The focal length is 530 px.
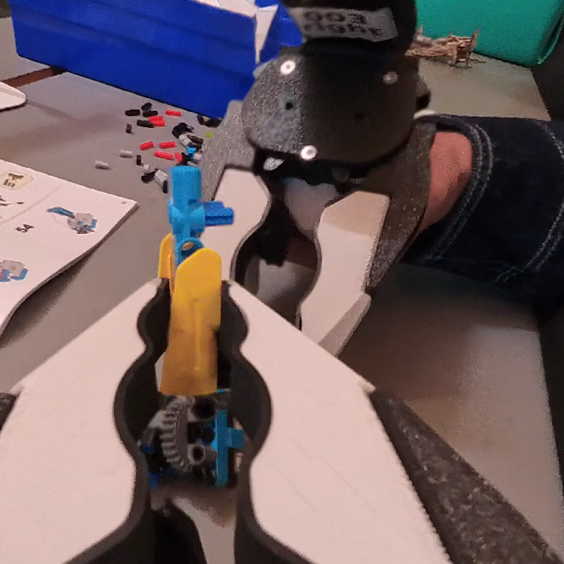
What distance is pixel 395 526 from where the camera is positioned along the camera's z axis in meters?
0.071

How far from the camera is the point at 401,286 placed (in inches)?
15.59

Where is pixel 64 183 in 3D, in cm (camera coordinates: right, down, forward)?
(-16.4, -7.1, 38.6)

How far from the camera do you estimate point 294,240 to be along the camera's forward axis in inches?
10.65

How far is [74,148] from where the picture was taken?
0.440 m

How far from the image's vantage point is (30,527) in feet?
0.206

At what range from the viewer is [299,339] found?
110mm

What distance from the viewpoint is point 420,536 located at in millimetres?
70

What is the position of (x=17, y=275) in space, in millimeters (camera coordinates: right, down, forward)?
(-142, -2, 267)

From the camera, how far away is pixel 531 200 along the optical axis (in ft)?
1.165

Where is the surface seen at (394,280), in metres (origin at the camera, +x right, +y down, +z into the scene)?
(0.075, 0.003, 0.399)

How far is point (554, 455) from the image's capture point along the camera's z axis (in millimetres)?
291
